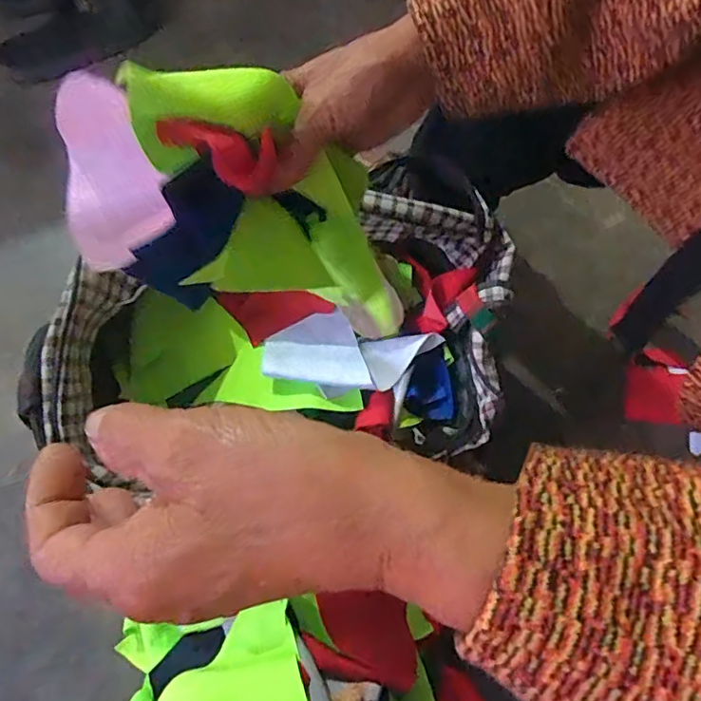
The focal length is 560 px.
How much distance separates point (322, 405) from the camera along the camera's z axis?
1.897 ft

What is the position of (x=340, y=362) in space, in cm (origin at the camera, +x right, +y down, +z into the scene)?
(-1.0, 1.2, 58.4)

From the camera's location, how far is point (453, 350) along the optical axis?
23.78 inches

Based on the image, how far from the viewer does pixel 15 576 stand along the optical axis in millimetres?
613

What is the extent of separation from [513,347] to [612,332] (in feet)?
0.412

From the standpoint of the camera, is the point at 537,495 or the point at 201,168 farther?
the point at 201,168

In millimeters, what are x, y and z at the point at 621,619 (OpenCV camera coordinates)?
(66, 65, 136)

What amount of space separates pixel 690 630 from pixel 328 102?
290 mm

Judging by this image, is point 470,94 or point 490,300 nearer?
point 470,94

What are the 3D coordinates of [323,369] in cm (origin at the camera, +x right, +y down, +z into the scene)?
(-2.8, 2.0, 58.0)

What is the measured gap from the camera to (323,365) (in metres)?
0.584

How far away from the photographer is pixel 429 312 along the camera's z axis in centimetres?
62.3

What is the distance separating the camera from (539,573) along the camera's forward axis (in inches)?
5.45

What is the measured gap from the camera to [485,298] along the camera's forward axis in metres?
0.545

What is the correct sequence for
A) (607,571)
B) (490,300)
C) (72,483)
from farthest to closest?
(490,300) → (72,483) → (607,571)

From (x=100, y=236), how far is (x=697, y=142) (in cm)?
39.8

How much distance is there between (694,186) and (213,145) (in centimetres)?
32.1

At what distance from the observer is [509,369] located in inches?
28.31

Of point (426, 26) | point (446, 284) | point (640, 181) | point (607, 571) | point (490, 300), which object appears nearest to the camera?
point (607, 571)

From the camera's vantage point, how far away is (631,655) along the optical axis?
0.438 ft

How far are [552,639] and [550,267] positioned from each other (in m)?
0.704

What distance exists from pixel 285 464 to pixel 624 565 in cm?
8.9

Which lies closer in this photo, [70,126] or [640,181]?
[70,126]
